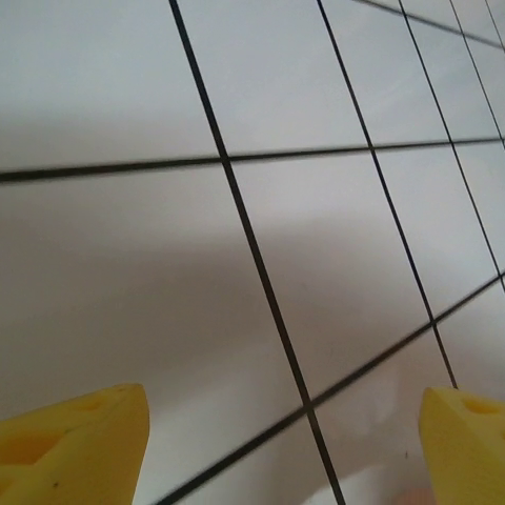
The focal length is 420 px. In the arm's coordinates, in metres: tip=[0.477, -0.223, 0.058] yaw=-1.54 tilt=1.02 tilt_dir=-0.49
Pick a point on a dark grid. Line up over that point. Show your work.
Dark grid: at (210, 472)
Spot straight below the gripper: (187, 408)
Gap right in the picture ~ 0.009 m
Gap up in the picture ~ -0.019 m
Picture right, in the arm's axes = (cos(yaw), sin(yaw)) = (cos(-1.54), sin(-1.54)) = (0.031, -1.000)
Picture up, in the arm's axes = (-sin(yaw), cos(yaw)) = (1.000, 0.031)
Move = gap right * picture right + gap up * picture up = 0.009 * (0.031, -1.000) + (-0.019) * (1.000, 0.031) = (-0.019, -0.010) m
New position = tip + move = (0.477, -0.223) + (-0.019, -0.010) = (0.458, -0.233) m
Distance to move = sqrt((-0.019)**2 + (-0.010)**2) = 0.021 m
Already lined up (within 0.02 m)? 0.021 >= 0.02, so no
